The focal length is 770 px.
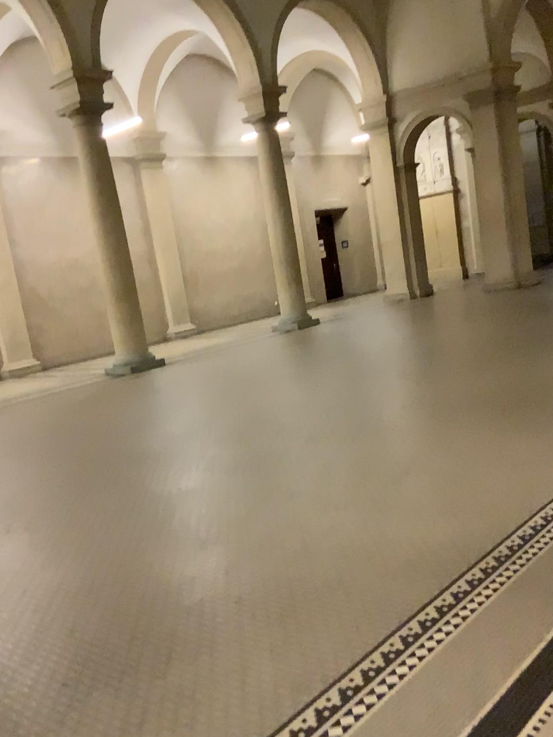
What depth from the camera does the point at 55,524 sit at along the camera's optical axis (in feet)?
16.0

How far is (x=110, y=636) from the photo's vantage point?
3207 millimetres

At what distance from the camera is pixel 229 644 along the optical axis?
297cm

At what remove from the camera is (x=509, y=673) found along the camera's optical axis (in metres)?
2.46

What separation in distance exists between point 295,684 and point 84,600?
141 cm

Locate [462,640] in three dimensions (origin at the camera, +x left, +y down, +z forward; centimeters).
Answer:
(-66, 96, 272)

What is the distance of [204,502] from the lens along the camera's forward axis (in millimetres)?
4822

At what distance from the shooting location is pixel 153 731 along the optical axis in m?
2.46

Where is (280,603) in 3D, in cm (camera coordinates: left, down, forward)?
(-2, 99, 324)

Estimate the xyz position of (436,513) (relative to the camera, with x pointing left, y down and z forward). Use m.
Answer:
(-0.84, 0.76, 4.03)

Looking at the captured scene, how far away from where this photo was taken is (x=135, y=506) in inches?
196

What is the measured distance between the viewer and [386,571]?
3.40 metres

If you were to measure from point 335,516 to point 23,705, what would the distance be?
1.94m

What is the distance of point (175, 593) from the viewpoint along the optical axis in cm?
354
